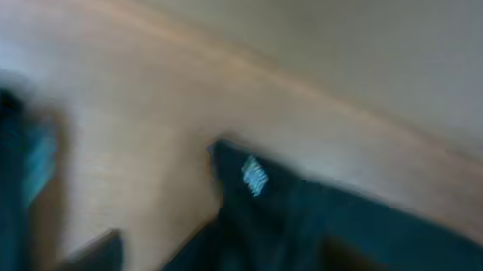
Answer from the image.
Q1. Exceeds 4.2 centimeters in width: the small white tag? (Y/N)
A1. N

Q2. please estimate depth for the small white tag
A2. 30.6 centimeters

